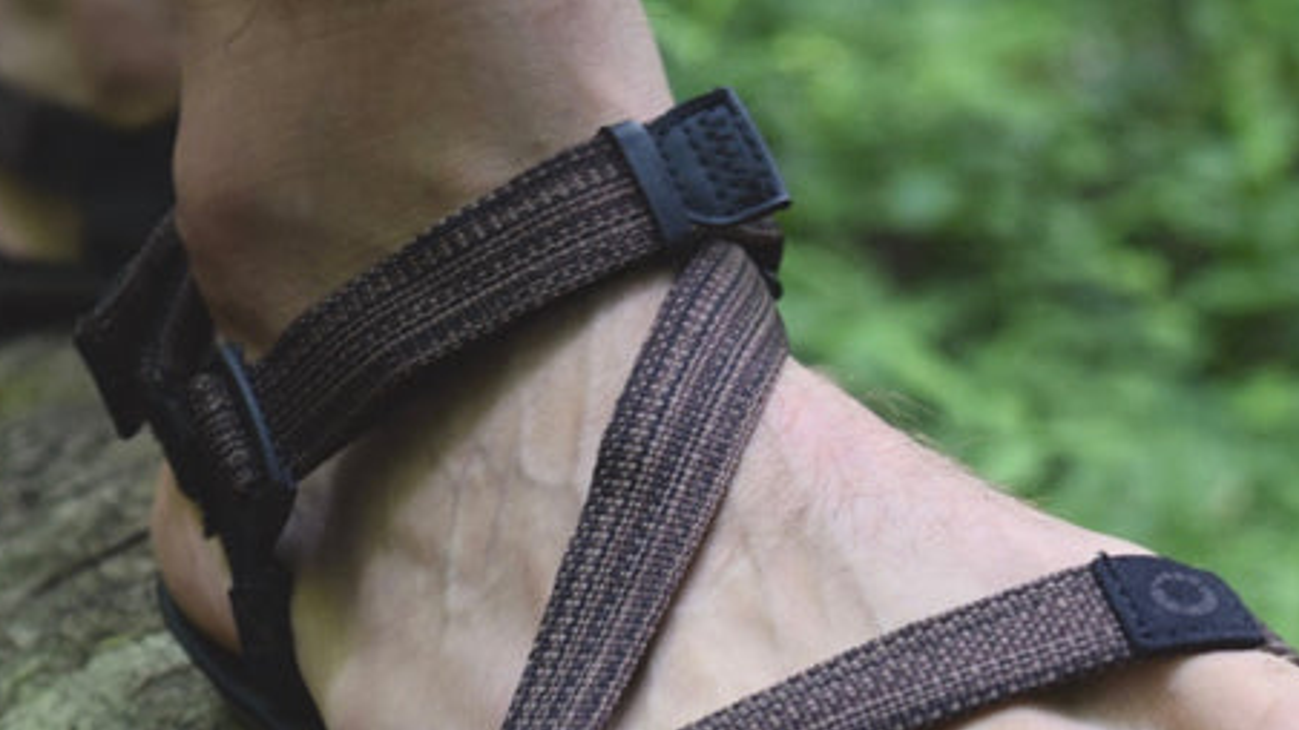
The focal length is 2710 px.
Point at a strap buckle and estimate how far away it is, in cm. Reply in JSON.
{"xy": [702, 168], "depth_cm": 49.6}
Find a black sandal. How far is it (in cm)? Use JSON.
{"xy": [619, 610], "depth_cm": 46.7}
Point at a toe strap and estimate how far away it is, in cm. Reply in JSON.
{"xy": [889, 702], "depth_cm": 45.0}
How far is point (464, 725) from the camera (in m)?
0.478
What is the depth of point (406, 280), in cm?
48.8
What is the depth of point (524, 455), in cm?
49.6
